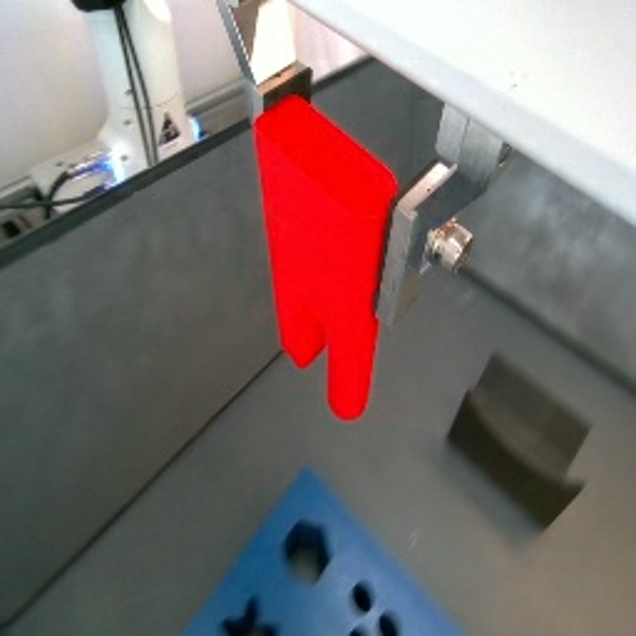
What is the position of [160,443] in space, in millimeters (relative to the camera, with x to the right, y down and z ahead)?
(-164, 101, 422)

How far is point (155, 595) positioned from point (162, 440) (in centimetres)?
11.4

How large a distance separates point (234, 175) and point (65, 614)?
0.385 m

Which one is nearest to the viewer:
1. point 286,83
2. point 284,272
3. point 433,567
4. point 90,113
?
point 286,83

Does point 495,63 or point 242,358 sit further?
point 242,358

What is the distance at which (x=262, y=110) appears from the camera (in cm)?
13.4

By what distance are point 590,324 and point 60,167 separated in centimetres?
88.0

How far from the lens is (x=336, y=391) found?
17.5 centimetres

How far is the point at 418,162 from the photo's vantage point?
0.666m

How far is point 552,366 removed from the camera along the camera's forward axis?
0.528 metres

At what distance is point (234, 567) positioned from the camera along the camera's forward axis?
33.2 centimetres

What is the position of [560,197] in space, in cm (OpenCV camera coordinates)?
(36.4, -13.5, 56.2)

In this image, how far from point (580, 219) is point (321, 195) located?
582mm

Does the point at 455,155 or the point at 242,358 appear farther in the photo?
the point at 242,358

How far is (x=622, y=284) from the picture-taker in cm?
52.0

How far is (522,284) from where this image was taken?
57.4cm

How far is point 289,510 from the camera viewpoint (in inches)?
14.17

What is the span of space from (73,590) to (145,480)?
9.3cm

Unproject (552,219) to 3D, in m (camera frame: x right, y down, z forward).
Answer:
(0.354, -0.110, 0.563)

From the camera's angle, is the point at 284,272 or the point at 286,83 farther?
the point at 284,272

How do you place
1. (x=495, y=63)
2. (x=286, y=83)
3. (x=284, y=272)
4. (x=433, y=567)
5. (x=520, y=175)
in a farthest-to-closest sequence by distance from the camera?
(x=520, y=175), (x=433, y=567), (x=284, y=272), (x=286, y=83), (x=495, y=63)

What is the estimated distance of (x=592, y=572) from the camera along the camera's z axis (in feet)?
1.273

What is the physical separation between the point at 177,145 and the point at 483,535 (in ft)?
1.846
